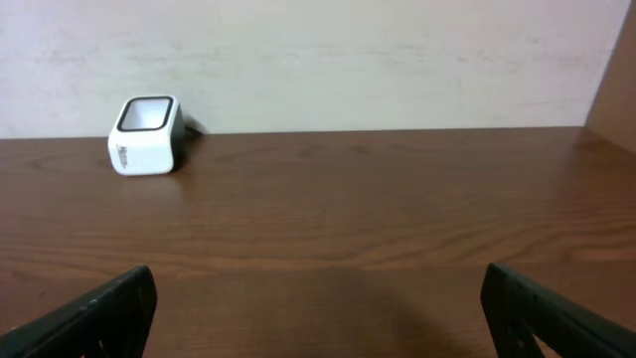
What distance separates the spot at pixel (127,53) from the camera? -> 52.8 cm
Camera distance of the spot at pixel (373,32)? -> 53.2 cm
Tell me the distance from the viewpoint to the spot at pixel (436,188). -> 45.7 cm
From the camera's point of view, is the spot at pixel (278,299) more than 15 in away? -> No
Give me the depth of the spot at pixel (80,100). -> 56.5 cm
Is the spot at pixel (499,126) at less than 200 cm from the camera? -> Yes
